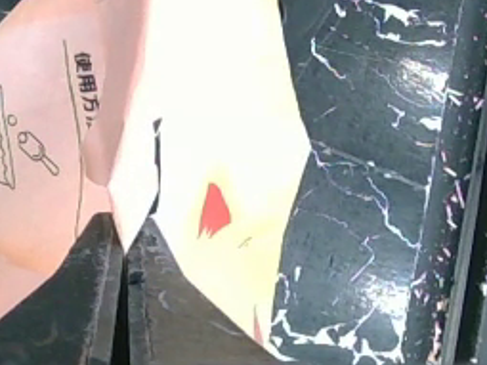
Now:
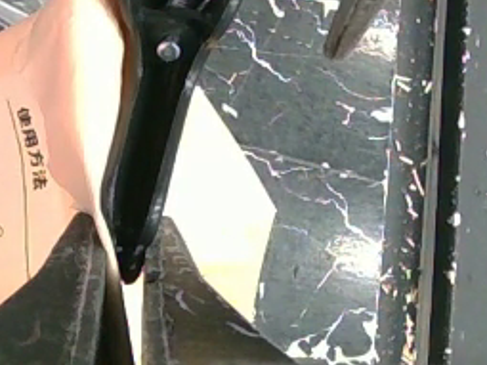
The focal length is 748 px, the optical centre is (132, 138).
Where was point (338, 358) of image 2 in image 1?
[364, 350]
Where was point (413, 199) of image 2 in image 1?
[453, 210]
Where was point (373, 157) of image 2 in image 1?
[418, 162]
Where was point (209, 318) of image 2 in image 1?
on the gripper
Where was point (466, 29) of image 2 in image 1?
out of view
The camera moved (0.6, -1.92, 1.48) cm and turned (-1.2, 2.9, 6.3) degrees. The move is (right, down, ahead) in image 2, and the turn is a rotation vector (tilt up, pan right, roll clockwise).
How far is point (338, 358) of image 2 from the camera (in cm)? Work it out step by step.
Same point in image 1: (364, 350)
Lens distortion: small
Without the rotation = (364, 350) rotated by (1.2, -2.9, -6.3) degrees = (342, 306)
Parallax in y = 306 - 358 = -52 px
Pixels from centre = 306 - 138 = 168 px
Depth = (focal length * move down - pixels from centre * move ahead) / parallax = (748 * (-1.92) - 168 * 1.48) / (-52) = (-1436.16 - 248.64) / (-52) = -1684.8 / (-52) = 32.4 cm
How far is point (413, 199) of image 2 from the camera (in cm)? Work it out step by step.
Same point in image 1: (453, 210)
Lens distortion: small
Without the rotation = (453, 210) rotated by (1.2, -2.9, -6.3) degrees = (414, 160)
Parallax in y = 160 - 199 = -39 px
Pixels from centre = 160 - 138 = 22 px
Depth = (focal length * move down - pixels from centre * move ahead) / parallax = (748 * (-1.92) - 22 * 1.48) / (-39) = (-1436.16 - 32.56) / (-39) = -1468.72 / (-39) = 37.7 cm
